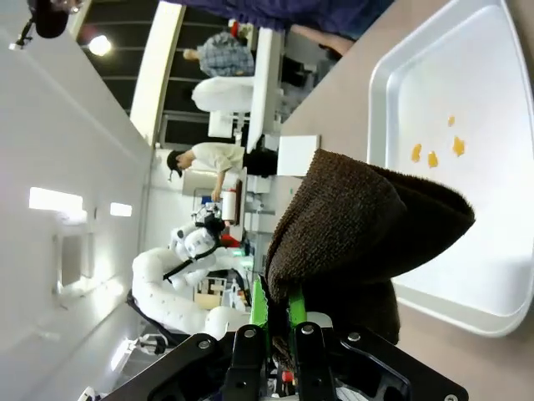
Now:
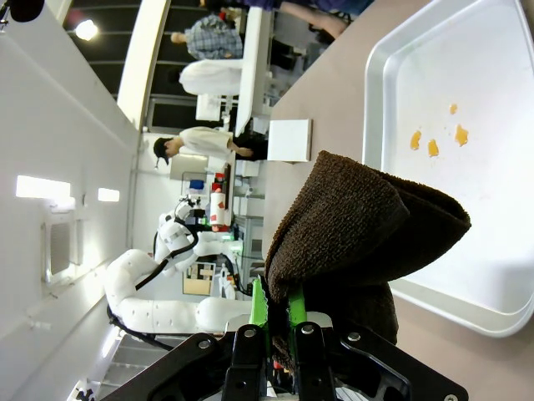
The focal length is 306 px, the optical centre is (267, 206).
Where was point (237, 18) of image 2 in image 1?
[249, 35]
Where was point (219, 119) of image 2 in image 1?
[231, 136]
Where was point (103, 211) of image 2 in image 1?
[115, 226]
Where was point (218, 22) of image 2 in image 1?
[230, 40]
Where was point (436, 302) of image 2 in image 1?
[436, 307]
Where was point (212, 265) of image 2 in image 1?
[223, 280]
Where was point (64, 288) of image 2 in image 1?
[75, 300]
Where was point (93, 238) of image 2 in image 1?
[104, 252]
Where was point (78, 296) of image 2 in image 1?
[88, 309]
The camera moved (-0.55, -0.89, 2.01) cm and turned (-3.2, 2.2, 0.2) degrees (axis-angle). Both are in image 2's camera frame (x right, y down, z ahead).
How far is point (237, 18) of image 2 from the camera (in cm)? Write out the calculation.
In image 1: (249, 35)
Lens distortion: too large to triangulate
Estimated depth ≈ 382.6 cm
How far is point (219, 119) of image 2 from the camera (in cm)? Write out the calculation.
In image 1: (231, 136)
Lens distortion: small
Without the rotation = (231, 136) rotated by (3.2, -2.2, -0.2) degrees = (218, 117)
Shift in y = 117 - 119 = -2 px, too small to triangulate
Estimated depth ≈ 488.7 cm
